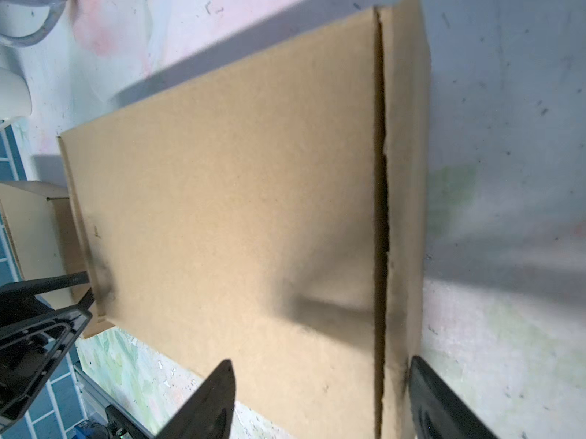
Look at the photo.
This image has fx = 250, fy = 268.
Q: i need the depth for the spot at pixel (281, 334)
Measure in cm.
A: 10.9cm, roughly.
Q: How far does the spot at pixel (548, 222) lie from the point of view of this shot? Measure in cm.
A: It's 8.8cm away.
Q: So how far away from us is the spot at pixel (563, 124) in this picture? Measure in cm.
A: Maybe 8.2cm.
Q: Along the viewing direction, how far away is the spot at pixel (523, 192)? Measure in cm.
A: Looks like 9.2cm.
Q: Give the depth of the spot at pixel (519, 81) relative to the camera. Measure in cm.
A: About 8.8cm.
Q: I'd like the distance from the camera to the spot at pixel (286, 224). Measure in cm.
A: It's about 9.8cm away.
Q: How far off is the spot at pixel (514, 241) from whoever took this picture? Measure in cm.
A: It's 9.5cm away.
